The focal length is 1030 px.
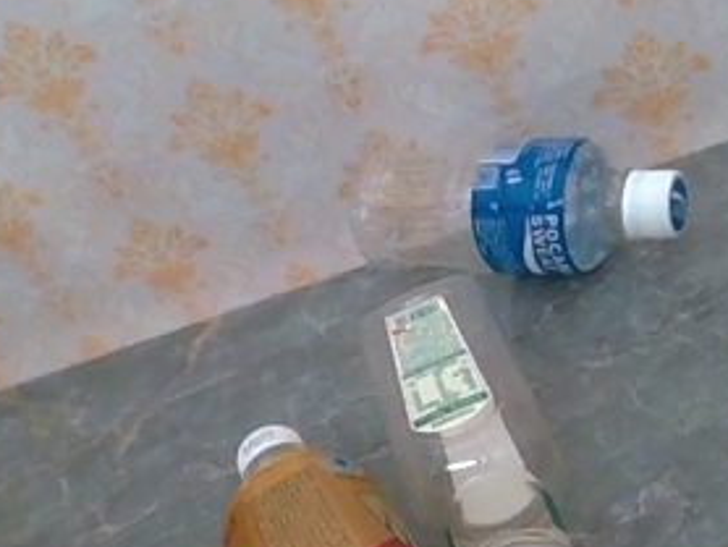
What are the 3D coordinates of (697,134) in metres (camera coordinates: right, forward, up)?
(0.177, 0.551, 0.073)

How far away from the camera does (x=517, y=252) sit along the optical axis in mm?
477

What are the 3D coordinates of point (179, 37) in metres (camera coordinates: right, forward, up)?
(-0.092, 0.521, 0.116)

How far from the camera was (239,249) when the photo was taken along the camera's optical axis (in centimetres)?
59.2

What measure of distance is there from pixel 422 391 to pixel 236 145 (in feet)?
0.729

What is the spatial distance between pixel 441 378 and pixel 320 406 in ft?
0.400

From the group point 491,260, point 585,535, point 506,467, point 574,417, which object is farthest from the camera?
point 491,260

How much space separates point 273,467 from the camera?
1.234 ft

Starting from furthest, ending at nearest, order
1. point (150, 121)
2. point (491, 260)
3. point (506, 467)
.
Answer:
1. point (150, 121)
2. point (491, 260)
3. point (506, 467)

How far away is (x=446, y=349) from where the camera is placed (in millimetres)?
400

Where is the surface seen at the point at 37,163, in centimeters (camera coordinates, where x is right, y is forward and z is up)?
(-17.7, 56.0, 5.9)

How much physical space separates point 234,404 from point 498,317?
5.60 inches

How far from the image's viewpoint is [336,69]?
1.745 feet

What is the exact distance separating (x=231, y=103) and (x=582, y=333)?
218mm

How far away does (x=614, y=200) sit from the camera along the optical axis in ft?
1.512

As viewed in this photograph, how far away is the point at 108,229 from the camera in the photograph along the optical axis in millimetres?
584

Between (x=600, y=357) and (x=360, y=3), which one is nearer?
(x=600, y=357)

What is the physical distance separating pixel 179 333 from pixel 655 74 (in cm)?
29.7

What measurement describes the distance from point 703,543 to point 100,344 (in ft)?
1.267

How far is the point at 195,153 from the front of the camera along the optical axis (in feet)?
1.829

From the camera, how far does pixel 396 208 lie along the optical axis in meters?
0.512

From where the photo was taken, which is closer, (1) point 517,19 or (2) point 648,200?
(2) point 648,200

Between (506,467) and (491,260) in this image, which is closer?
(506,467)
